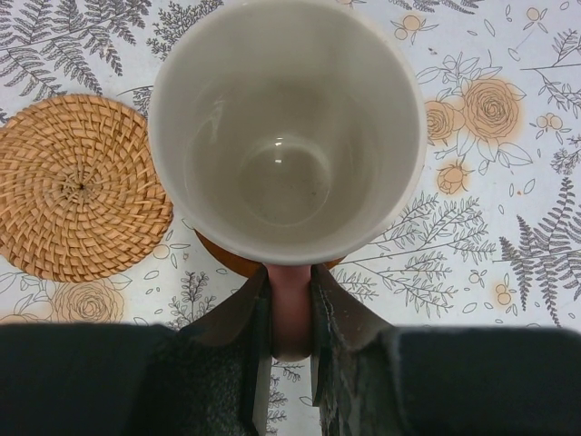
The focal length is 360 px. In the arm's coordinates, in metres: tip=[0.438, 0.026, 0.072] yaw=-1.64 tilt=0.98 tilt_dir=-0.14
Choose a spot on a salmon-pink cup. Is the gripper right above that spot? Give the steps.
Salmon-pink cup: pixel (286, 127)
Going straight down, the gripper lands at: (292, 266)
Gap right in the image ≈ -0.002 m
Gap up in the image ≈ 0.057 m
Image right, in the arm's axes = (cos(yaw), sin(yaw)) = (cos(-1.64), sin(-1.64)) = (-0.069, -0.998)
Image up, in the arm's axes = (-sin(yaw), cos(yaw)) = (0.998, -0.069)
Move = gap right · image right + gap up · image up = -0.002 · (-0.069, -0.998) + 0.057 · (0.998, -0.069) = (0.057, -0.002) m
Target = tip + move = (0.438, 0.026) + (0.057, -0.002) = (0.495, 0.024) m
Length of the move = √(0.057² + (-0.002)²) = 0.057 m
Lined up (within 0.02 m)? 0.057 ≥ 0.02, so no
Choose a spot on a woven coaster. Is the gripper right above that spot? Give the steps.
Woven coaster: pixel (77, 186)
Going straight down, the gripper lands at: (292, 266)
Gap right in the image ≈ -0.115 m
Gap up in the image ≈ 0.044 m
Image right, in the arm's axes = (cos(yaw), sin(yaw)) = (cos(-1.64), sin(-1.64)) = (-0.069, -0.998)
Image up, in the arm's axes = (-sin(yaw), cos(yaw)) = (0.998, -0.069)
Move = gap right · image right + gap up · image up = -0.115 · (-0.069, -0.998) + 0.044 · (0.998, -0.069) = (0.052, 0.112) m
Target = tip + move = (0.438, 0.026) + (0.052, 0.112) = (0.490, 0.138) m
Length of the move = √(0.052² + 0.112²) = 0.123 m
Lined up (within 0.02 m)? 0.123 ≥ 0.02, so no
